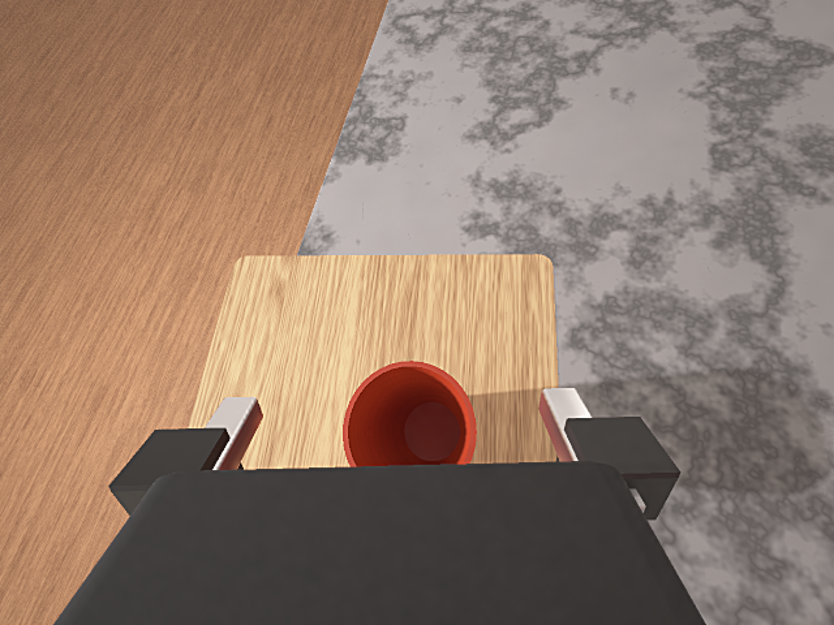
How should the TCP move, along its own three axes, to reach the cup? Give it in mm. Digits only. Use signs: + is right and down and forward.
=> [+1, +117, +100]
Does pixel (314, 307) lie closer than 500mm to the tips of the claw? (Y/N)
=> Y
Please say if pixel (485, 337) is on the left or right of the tool.
=> right
How far does pixel (592, 94) sit from the gripper fingertips? Give it in mm. Digits only.
=> 395
In the approach direction, what's the distance between the fingertips and pixel (485, 337)? Give it in mm. Digits only.
=> 146
